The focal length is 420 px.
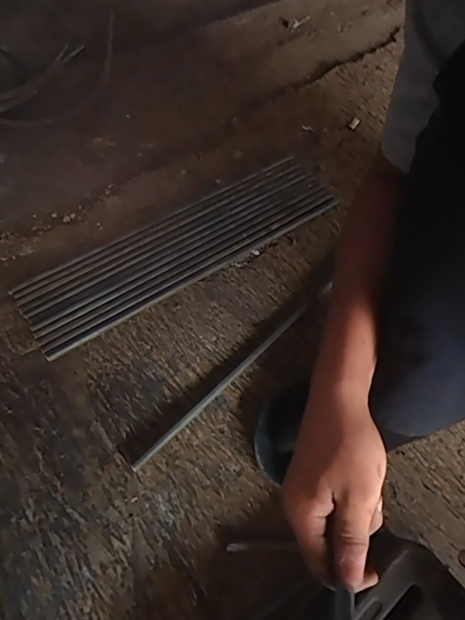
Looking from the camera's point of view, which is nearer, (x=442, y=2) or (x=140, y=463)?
(x=442, y=2)

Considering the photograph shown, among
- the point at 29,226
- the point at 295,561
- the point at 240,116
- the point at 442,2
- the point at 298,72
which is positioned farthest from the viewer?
the point at 298,72

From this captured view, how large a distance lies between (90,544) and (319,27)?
114.3 centimetres

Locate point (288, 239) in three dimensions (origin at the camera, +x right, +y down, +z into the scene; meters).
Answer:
(0.087, -0.109, 0.646)

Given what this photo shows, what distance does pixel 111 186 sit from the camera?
70.3 cm

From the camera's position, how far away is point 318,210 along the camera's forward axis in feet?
2.217

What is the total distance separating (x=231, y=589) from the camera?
1.361 feet

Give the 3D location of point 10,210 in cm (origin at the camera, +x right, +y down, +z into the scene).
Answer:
(-36.1, -16.2, 68.0)

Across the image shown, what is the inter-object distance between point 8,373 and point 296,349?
0.363m

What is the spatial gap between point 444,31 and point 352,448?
0.876 ft

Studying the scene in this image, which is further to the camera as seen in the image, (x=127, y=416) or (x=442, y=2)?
(x=127, y=416)

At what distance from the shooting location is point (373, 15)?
40.76 inches

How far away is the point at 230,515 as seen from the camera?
0.448 meters

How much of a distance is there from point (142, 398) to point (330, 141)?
57.5 cm

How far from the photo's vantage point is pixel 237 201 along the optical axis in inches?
26.18

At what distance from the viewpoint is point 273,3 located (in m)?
1.054

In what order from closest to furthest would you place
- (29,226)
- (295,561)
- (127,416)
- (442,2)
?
1. (442,2)
2. (295,561)
3. (127,416)
4. (29,226)

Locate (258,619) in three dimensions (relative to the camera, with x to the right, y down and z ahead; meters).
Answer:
(0.024, 0.294, 0.397)

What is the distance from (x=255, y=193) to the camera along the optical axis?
0.678 meters

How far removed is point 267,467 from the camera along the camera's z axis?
17.85 inches

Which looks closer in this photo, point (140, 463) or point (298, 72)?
point (140, 463)

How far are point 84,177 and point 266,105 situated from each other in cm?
37.7

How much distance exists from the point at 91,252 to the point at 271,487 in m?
0.396
